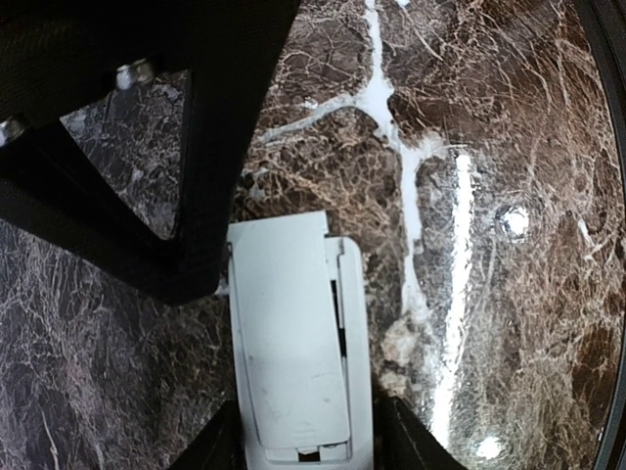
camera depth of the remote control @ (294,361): 3.2 inches
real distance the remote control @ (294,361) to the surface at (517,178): 3.8 inches
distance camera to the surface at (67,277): 4.5 inches
